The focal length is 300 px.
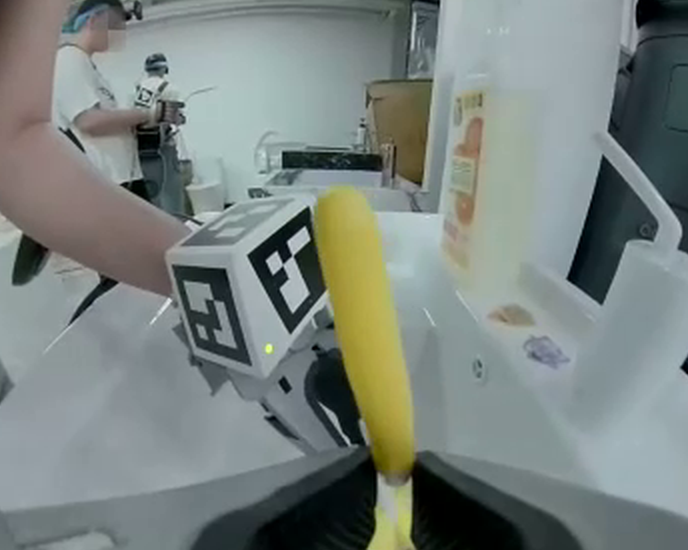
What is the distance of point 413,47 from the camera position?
186.6 centimetres

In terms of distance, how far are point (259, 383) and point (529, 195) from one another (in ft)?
0.961

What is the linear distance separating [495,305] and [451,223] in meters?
0.109

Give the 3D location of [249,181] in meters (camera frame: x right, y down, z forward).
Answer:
(-1.205, -1.185, 3.752)

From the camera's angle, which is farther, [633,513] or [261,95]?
[261,95]

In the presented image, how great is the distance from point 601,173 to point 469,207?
18.38 inches

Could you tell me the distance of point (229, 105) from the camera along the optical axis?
11.033ft

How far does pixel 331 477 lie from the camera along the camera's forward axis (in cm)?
7.9

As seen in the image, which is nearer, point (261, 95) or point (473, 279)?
point (473, 279)

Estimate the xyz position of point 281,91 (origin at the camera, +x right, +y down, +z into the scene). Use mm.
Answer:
(-770, -2137, 3291)

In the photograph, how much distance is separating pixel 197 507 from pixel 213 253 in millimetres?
104

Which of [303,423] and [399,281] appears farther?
[399,281]

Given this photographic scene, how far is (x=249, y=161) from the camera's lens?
3642 mm

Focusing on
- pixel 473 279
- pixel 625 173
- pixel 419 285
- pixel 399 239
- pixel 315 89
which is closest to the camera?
pixel 625 173

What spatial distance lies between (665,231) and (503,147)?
6.84 inches

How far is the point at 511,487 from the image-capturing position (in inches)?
2.44

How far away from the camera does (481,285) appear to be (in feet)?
0.990

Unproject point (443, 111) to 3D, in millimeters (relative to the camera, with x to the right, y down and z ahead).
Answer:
(440, -774, 1281)

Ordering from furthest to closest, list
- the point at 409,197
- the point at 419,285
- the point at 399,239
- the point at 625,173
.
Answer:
1. the point at 409,197
2. the point at 399,239
3. the point at 419,285
4. the point at 625,173

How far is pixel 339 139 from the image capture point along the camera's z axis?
11.373ft

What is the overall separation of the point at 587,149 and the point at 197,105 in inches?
161.60

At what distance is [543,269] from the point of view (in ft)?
0.950

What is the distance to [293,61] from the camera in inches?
123.96
